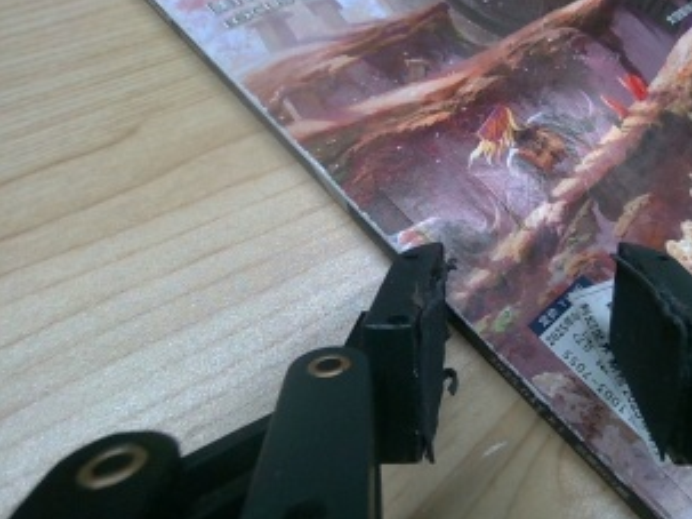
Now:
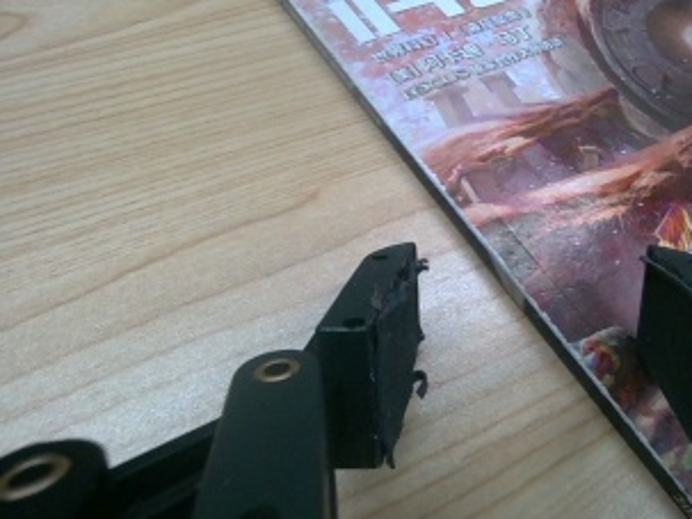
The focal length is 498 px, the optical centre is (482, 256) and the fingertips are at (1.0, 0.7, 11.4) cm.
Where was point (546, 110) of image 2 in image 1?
[373, 29]
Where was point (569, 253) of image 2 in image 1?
[391, 157]
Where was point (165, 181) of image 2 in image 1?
out of view
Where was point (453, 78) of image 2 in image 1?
[276, 5]
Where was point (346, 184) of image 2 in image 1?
[167, 117]
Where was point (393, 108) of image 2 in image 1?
[213, 38]
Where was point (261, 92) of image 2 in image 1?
[72, 33]
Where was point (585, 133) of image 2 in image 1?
[412, 47]
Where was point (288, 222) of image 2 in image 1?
[106, 158]
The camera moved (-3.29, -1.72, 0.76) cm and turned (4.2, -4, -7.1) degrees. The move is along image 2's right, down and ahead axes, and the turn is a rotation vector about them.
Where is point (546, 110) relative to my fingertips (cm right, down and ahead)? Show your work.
Same point in image 1: (373, 29)
Lens distortion: small
With the camera's turn undone = (373, 29) rotated by (-4.2, 4, 7.1) degrees = (437, 65)
Parallax in x = 437 − 546 = -109 px
Pixels from centre = 437 − 482 = -45 px
Depth = (focal length × move right − pixels from centre × move ahead) ÷ parallax = (498 × (-3.29) − (-45) × 0.76) ÷ (-109) = (-1638.42 − (-34.2)) ÷ (-109) = -1604.22 ÷ (-109) = 14.7 cm
Right of the camera = (x − centre x) × depth ÷ focal length = (546 − 482) × 14.7 ÷ 498 = 1.9 cm
Down from the camera = (y − centre y) × depth ÷ focal length = (110 − 256) × 14.7 ÷ 498 = -4.3 cm
Offset = (right, down, depth) − fingertips = (1.9, -4.3, 14.7) − (1.0, 0.7, 11.4) = (0.9, -5.0, 3.3) cm
Would closing now pinch that exact spot? no
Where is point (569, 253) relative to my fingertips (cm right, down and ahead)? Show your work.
Same point in image 1: (391, 157)
Lens distortion: small
With the camera's turn undone = (391, 157) rotated by (-4.2, 4, 7.1) degrees = (438, 187)
Parallax in x = 438 − 569 = -131 px
Pixels from centre = 438 − 482 = -44 px
Depth = (focal length × move right − pixels from centre × move ahead) ÷ parallax = (498 × (-3.29) − (-44) × 0.76) ÷ (-131) = (-1638.42 − (-33.44)) ÷ (-131) = -1604.98 ÷ (-131) = 12.3 cm
Right of the camera = (x − centre x) × depth ÷ focal length = (569 − 482) × 12.3 ÷ 498 = 2.1 cm
Down from the camera = (y − centre y) × depth ÷ focal length = (253 − 256) × 12.3 ÷ 498 = -0.1 cm
Offset = (right, down, depth) − fingertips = (2.1, -0.1, 12.3) − (1.0, 0.7, 11.4) = (1.1, -0.8, 0.9) cm
Would closing now pinch that exact spot? maybe
